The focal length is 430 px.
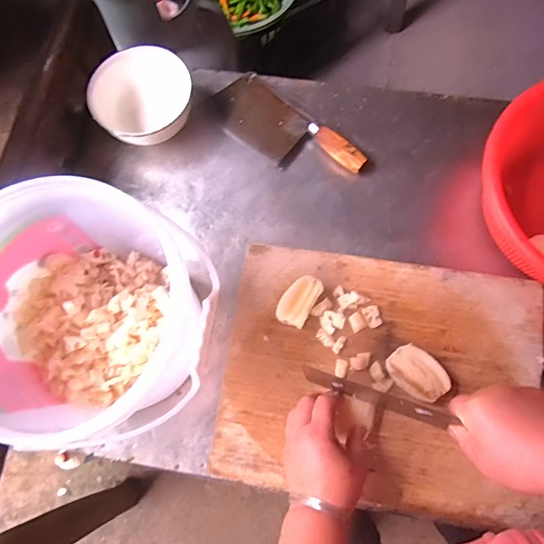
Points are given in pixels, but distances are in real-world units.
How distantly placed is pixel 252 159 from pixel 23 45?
35.2 cm

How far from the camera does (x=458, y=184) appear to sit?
62.7cm

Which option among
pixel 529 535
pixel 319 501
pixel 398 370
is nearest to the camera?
pixel 529 535

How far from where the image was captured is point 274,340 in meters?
0.562

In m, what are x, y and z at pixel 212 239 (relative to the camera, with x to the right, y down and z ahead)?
(-0.087, -0.048, 0.624)

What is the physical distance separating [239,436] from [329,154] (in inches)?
16.27

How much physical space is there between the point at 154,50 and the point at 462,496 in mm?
712

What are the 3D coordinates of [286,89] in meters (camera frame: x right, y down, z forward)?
(0.022, -0.289, 0.677)

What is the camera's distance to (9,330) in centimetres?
49.6

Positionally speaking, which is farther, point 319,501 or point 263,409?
point 263,409

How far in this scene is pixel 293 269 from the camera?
586mm

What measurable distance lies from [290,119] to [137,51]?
24.3cm

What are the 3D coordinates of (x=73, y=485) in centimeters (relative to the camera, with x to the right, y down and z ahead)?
(-53.6, 57.6, 115.4)

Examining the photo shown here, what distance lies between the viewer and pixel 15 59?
596 millimetres

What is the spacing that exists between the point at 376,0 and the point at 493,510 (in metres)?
1.548

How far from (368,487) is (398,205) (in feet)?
1.254

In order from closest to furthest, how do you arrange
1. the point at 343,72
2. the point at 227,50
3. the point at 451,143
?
the point at 451,143 < the point at 227,50 < the point at 343,72

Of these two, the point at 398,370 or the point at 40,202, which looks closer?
the point at 40,202

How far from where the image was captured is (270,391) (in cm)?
54.4

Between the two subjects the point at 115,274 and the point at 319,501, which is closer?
the point at 319,501

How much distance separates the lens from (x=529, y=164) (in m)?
0.611

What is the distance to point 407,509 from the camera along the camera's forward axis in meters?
0.498

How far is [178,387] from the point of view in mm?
560
